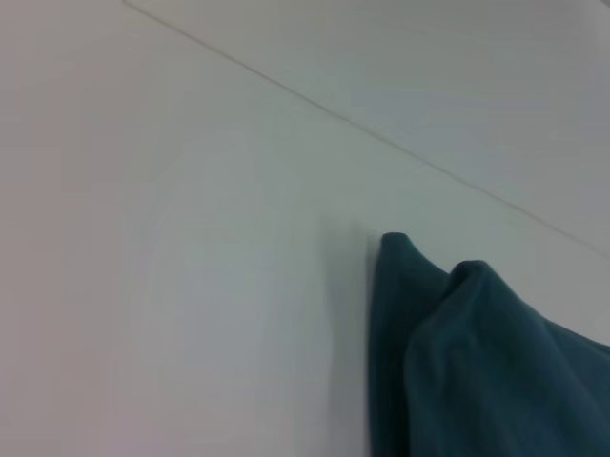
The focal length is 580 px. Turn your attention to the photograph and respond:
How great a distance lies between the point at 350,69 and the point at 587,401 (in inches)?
9.59

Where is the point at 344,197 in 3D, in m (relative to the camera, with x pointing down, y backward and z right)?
(-0.019, -0.308, 0.024)

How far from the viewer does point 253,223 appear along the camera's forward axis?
0.264 metres

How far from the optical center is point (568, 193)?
0.445 m

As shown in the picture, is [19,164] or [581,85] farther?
[581,85]

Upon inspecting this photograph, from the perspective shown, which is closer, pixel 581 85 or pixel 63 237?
pixel 63 237

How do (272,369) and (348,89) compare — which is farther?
(348,89)

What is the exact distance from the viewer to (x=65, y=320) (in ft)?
0.643

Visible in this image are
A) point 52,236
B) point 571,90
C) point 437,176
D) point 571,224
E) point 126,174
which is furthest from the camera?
point 571,90

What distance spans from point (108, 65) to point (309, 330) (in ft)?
0.513

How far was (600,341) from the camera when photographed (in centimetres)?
34.9

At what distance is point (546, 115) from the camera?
1.685ft

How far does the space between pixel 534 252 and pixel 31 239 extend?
293 millimetres

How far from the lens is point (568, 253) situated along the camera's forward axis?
1.283 ft

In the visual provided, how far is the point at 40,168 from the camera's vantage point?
0.225 m

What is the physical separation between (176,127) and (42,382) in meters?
0.136

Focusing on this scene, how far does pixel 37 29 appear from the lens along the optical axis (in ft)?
0.873

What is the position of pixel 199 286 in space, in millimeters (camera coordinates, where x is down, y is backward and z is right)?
(21, -230, -39)

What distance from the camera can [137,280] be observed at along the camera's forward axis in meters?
0.218

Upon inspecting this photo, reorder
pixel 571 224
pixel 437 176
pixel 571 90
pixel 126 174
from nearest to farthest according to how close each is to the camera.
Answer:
pixel 126 174, pixel 437 176, pixel 571 224, pixel 571 90

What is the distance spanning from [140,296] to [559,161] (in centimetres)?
37.9

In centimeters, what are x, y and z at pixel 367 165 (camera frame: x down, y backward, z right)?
(-3.9, -33.6, 4.0)

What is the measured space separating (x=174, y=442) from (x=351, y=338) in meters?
0.092
